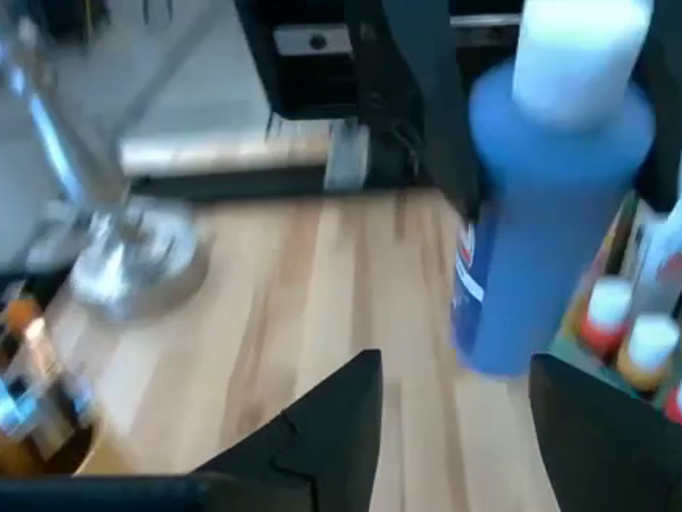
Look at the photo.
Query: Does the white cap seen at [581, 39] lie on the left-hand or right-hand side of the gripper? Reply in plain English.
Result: right
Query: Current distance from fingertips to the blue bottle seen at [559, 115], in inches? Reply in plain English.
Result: Around 2.6 in, I'd say.
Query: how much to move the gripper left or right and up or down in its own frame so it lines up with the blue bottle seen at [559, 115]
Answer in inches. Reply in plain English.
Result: The gripper should go 1.0 in to the right and 2.1 in up.
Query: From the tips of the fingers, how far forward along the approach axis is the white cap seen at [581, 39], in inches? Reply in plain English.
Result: Approx. 0.8 in.
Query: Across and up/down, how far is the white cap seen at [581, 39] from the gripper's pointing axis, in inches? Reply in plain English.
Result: The in-plane displacement from the gripper axis to the white cap seen at [581, 39] amounts to 1.0 in to the right and 2.7 in up.
